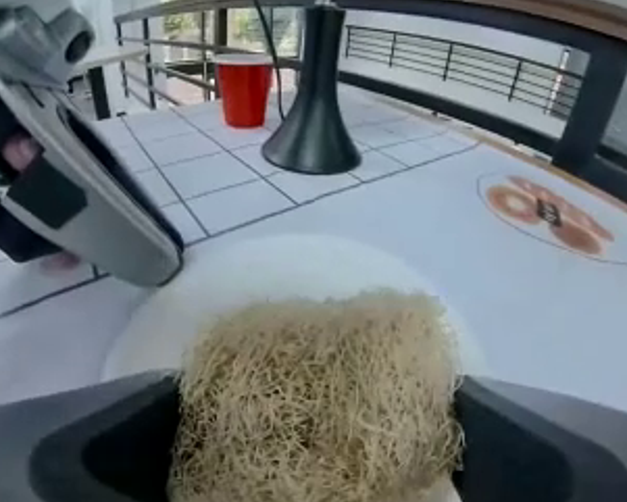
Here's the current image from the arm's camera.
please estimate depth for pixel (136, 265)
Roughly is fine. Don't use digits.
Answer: Thirteen centimetres
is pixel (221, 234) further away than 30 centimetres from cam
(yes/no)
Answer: No
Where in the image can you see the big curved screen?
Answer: Not in this picture
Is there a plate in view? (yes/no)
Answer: Yes
